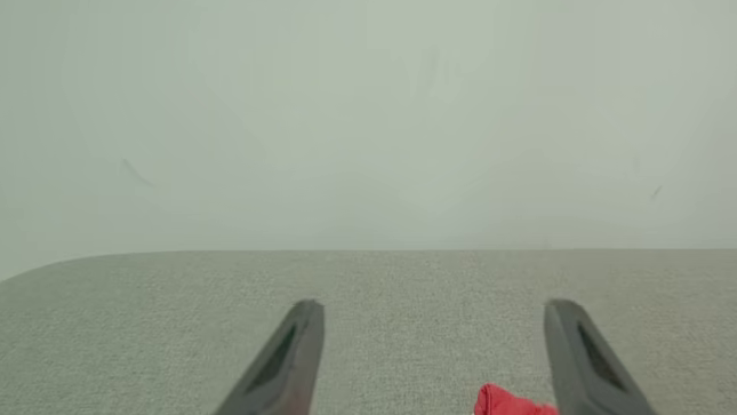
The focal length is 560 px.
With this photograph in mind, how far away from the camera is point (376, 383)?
0.285m

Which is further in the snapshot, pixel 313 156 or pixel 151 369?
pixel 313 156

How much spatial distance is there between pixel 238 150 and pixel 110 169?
136 mm

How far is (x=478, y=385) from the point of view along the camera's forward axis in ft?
0.911

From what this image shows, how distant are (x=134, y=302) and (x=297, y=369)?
1.110ft

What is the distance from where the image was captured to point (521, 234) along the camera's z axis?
623 millimetres

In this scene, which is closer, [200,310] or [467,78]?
[200,310]

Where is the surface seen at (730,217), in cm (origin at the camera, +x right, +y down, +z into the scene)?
(41.8, 1.0, 60.8)

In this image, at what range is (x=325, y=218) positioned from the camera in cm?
62.3

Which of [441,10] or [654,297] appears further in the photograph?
[441,10]

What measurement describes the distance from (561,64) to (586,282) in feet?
0.881

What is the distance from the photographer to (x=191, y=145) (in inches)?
23.79

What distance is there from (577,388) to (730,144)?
628 millimetres

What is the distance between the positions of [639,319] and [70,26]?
1.857ft

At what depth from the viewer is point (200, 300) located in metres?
0.387

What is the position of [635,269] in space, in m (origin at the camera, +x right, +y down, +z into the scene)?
(0.204, 0.047, 0.408)

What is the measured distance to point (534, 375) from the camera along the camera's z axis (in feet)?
0.926

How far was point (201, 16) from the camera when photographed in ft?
1.854

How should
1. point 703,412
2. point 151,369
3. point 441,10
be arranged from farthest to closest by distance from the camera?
point 441,10, point 151,369, point 703,412

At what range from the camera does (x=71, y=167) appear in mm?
618

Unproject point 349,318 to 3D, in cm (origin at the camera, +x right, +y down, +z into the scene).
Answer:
(-1.2, 6.9, 34.7)

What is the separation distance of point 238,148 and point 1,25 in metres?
0.243

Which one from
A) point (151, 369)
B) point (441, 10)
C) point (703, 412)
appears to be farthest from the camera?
point (441, 10)
